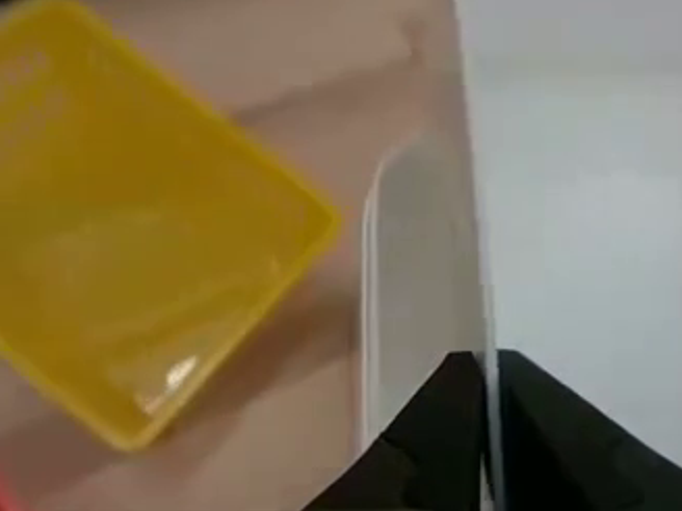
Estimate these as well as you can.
How far off is the spot at 184,61 from whoever took this picture (inches)? Just the number.
Answer: 13.7
How far off is the spot at 599,455 from whoever took this picture (inches)? Just the number.
Answer: 2.6
How far off is the spot at 161,333 from whoever took this picture (inches)? Just the number.
Answer: 11.6
How far off is the spot at 362,109 from whoever took this picture (inches)? Just the number.
Answer: 13.8
How far off is the spot at 175,9 from whoever took this picture (inches)? Just the number.
Answer: 14.2
